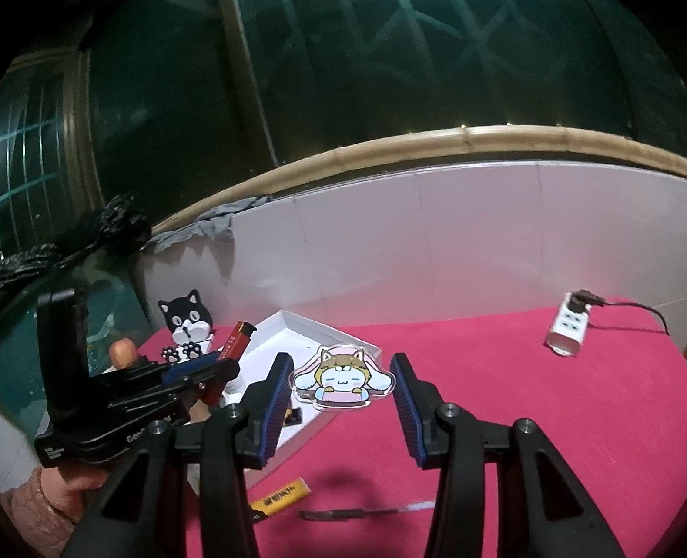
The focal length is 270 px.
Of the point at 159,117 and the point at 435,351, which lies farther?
the point at 159,117

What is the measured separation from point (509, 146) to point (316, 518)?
1.788 ft

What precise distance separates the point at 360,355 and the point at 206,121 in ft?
2.106

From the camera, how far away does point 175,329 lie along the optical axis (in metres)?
0.527

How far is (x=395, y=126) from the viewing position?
486 millimetres

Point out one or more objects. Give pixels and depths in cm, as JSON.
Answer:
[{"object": "white power strip", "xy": [568, 330], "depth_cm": 26.7}]

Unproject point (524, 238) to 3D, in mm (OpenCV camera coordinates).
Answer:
(278, -64, 340)

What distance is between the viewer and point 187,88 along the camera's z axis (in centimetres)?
45.8

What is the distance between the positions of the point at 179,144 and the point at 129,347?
0.512 meters

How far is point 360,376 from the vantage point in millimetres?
104

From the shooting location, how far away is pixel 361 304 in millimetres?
464

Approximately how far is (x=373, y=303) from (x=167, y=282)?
526 mm

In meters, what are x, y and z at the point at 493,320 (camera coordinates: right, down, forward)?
(0.247, 0.067, 0.391)

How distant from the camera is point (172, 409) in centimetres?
12.1

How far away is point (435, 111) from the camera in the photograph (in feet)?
1.493

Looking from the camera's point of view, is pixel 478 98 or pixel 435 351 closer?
pixel 435 351

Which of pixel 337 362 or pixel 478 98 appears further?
pixel 478 98

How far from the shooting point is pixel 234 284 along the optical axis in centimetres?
52.6
